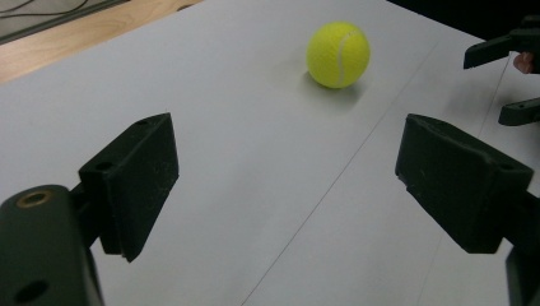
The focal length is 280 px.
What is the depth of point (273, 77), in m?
0.311
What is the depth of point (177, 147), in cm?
23.9
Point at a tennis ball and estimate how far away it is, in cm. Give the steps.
Pixel: (338, 52)
Endpoints: (338, 22), (338, 87)
Size in the image = 87 - 22 = 65 px
Physical size ≈ 6.3 cm
Depth = focal length · physical size / size in the image = 280 · 6.3 / 65 = 27.1 cm
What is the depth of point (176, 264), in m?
0.181
